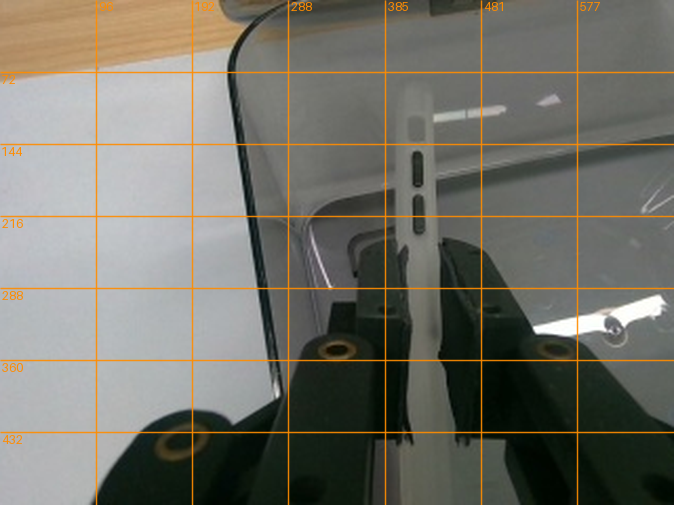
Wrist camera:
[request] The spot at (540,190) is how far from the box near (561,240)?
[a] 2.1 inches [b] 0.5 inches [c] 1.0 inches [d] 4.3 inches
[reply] c
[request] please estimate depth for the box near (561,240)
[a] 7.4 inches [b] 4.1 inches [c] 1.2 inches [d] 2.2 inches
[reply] a
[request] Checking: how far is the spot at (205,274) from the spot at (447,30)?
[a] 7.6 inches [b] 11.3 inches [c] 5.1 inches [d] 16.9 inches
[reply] c
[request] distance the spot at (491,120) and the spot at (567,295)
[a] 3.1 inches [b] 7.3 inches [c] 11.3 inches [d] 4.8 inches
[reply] a
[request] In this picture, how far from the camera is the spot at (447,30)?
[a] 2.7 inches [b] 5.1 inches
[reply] b
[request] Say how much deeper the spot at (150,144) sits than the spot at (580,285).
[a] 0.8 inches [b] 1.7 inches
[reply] b
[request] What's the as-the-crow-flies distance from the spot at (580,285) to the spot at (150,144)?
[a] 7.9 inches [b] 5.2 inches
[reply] a
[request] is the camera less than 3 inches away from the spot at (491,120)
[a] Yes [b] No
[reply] b
